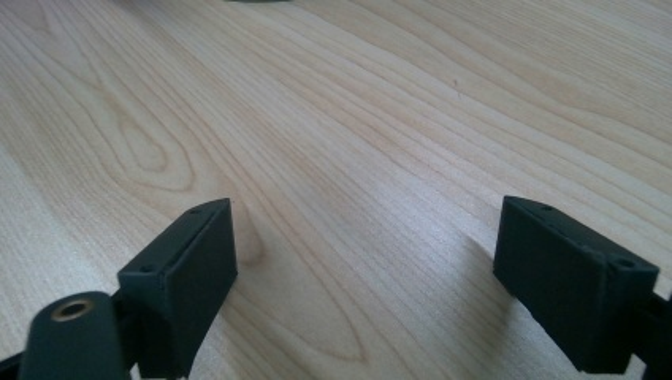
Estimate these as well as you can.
If I'm looking through this camera, how far away is point (268, 149)?
Seen from the camera, point (268, 149) lies at a depth of 4.8 inches.

From the camera's point of view, is point (105, 35) or point (320, 181) farther away?
In terms of distance to the camera, between point (320, 181) and point (105, 35) the larger belongs to point (105, 35).

how far away is point (91, 70) from the camera in this shot
Point (91, 70) appears at a camera distance of 5.7 inches.

Roughly how far is point (628, 187) from point (91, 70) in the actual scene?
Between point (628, 187) and point (91, 70), the distance is 8.3 inches.

Say which is more distant from the camera: point (398, 64) or point (628, 187).
From the camera's viewpoint, the farther of point (398, 64) and point (628, 187) is point (398, 64).

Camera-to-point (526, 70) range?
The camera depth at point (526, 70) is 5.7 inches.

